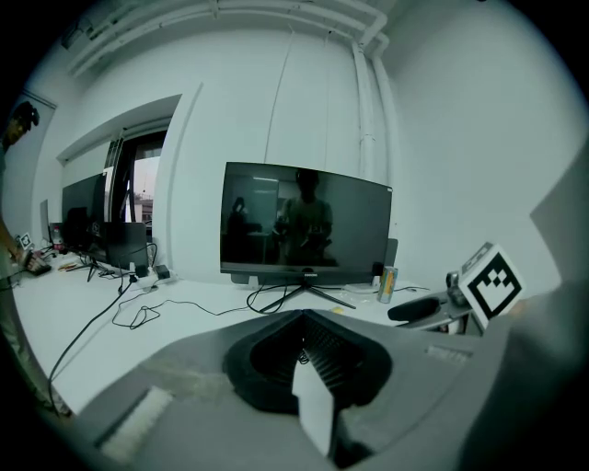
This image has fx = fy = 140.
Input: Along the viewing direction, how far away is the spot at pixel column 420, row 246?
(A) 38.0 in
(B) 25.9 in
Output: B
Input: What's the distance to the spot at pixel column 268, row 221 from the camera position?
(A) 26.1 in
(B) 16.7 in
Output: B
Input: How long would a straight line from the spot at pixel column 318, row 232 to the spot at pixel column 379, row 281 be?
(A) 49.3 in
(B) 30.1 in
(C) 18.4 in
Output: C
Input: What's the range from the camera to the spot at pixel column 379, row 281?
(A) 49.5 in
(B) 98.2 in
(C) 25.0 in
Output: C
